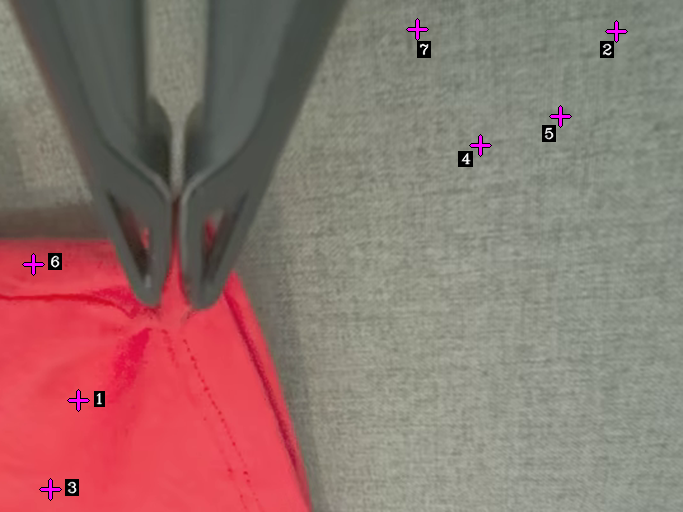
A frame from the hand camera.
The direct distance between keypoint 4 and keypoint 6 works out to 9.1 centimeters.
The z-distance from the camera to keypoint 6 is 12.0 centimeters.
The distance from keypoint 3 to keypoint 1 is 4.3 centimeters.
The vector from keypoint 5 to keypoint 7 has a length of 3.0 centimeters.
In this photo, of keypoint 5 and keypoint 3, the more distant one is keypoint 3.
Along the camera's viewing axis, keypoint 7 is 11.5 centimeters out.
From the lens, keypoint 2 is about 11.6 centimeters away.
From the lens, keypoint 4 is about 12.4 centimeters away.
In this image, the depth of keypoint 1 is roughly 14.1 centimeters.
